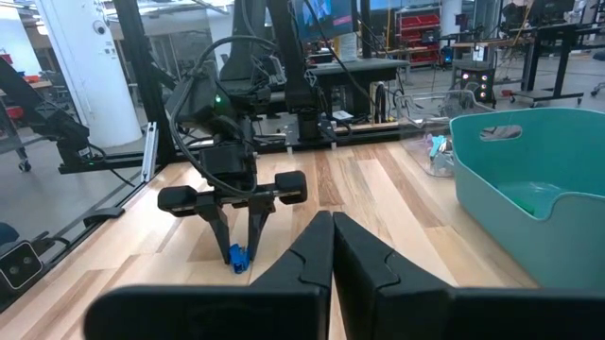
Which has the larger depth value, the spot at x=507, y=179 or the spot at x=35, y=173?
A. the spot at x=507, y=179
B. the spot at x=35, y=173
B
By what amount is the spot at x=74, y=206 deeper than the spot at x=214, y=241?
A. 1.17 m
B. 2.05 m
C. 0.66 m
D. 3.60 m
B
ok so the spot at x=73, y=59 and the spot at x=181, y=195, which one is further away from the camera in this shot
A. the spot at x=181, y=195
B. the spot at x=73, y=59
B
